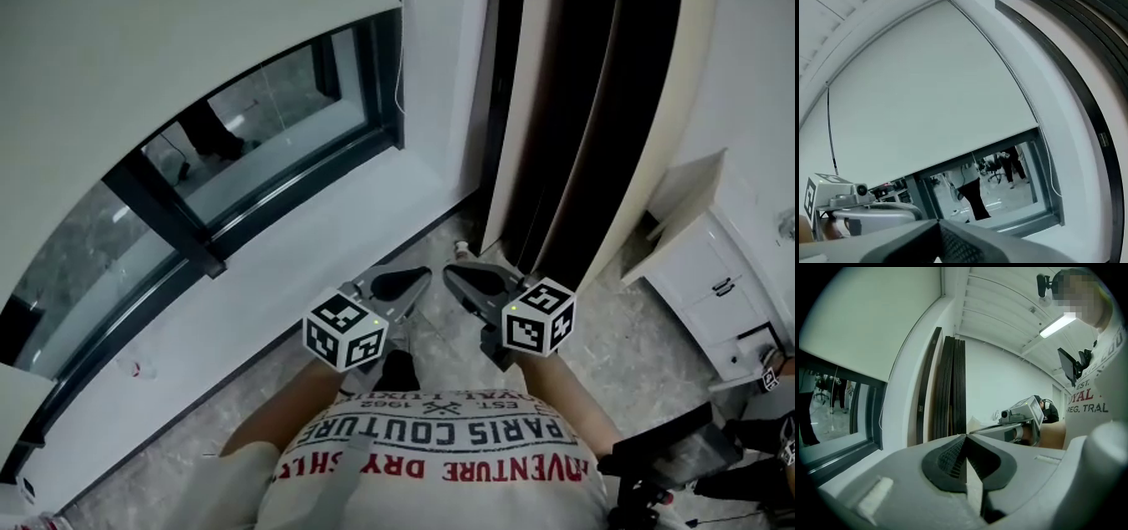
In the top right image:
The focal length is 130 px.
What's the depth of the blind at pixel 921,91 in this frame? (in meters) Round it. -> approx. 0.92m
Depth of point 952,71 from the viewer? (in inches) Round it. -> approx. 36in
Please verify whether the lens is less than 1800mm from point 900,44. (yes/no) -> yes
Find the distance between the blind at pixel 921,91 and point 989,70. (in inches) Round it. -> approx. 20in
